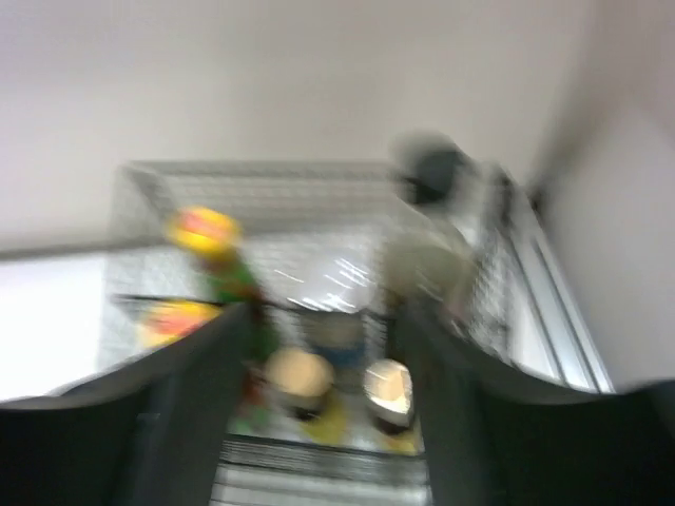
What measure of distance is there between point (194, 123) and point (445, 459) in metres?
0.436

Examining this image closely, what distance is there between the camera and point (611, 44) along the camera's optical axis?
39.4 cm

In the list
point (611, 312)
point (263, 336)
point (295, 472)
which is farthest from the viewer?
point (611, 312)

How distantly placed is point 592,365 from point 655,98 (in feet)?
0.888

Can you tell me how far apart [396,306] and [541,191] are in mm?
392

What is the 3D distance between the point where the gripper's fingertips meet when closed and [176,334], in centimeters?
11.3

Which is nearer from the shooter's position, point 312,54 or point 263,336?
point 263,336

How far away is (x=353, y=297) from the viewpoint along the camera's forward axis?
27.6cm

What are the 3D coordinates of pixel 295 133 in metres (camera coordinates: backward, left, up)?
(-0.456, 0.048, 0.134)

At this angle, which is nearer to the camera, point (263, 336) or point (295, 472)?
point (263, 336)

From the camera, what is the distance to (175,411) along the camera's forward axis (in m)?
0.082

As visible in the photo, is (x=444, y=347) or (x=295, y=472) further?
(x=295, y=472)

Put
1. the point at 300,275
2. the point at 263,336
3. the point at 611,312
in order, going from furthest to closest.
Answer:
the point at 611,312 → the point at 263,336 → the point at 300,275

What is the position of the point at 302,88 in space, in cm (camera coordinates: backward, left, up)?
(-41.6, 3.7, 16.8)

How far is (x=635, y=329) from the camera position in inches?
15.92

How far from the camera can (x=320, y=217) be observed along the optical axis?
55.9 centimetres

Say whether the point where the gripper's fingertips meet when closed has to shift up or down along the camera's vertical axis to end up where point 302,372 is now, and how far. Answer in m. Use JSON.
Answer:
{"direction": "down", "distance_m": 0.050}

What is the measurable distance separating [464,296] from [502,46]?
0.270m

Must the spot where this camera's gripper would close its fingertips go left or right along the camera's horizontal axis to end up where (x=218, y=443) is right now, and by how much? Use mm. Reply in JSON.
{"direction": "left", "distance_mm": 27}

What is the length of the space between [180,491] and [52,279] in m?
0.574

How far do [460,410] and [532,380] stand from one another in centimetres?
1.6

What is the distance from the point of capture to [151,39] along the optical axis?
371 millimetres

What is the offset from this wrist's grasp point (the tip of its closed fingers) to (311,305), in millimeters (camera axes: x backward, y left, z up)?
(-125, 13, -13)

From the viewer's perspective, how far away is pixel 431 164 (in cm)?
20.2

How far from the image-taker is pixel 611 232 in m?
0.445

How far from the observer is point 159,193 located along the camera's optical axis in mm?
513

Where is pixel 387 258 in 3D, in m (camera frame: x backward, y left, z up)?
(-0.274, -0.031, -0.002)
